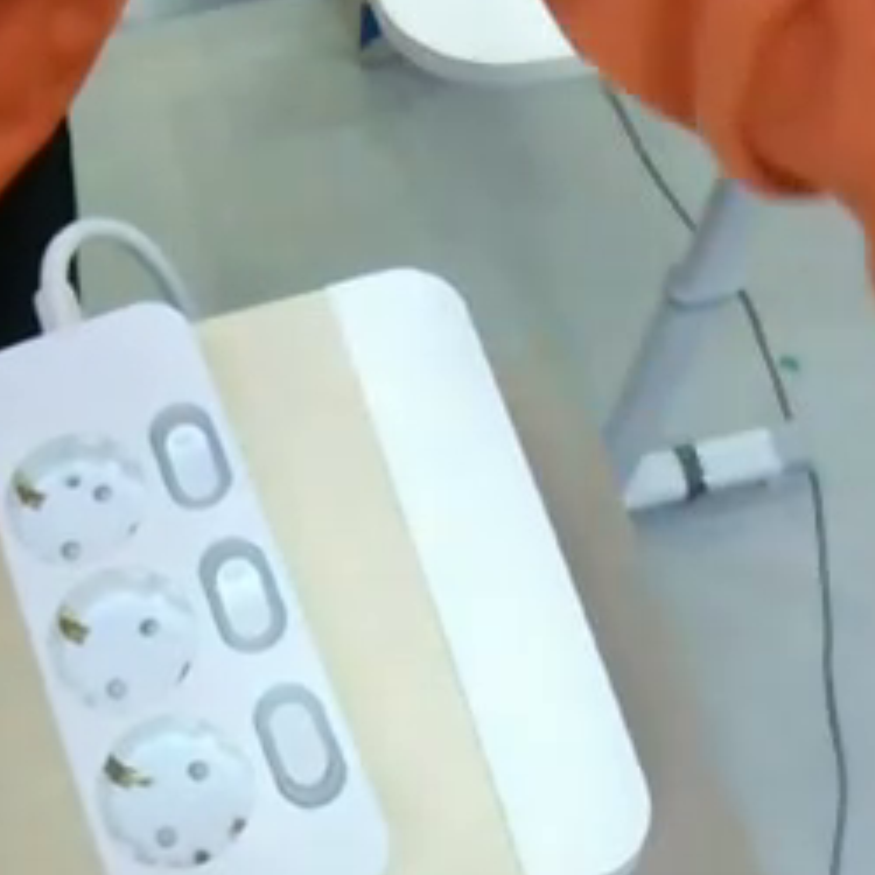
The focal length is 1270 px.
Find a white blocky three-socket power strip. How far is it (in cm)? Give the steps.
Location: (232, 810)
Edges: (44, 671), (293, 588)
Apparent span = sqrt((293 - 44)^2 + (671 - 588)^2) = 262 px
Actual span ≈ 6.8 cm
Depth = focal length * actual span / apparent span = 1270 * 6.8 / 262 = 33.0 cm
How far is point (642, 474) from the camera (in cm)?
139.6
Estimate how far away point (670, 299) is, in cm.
97.4
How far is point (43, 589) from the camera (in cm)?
32.5
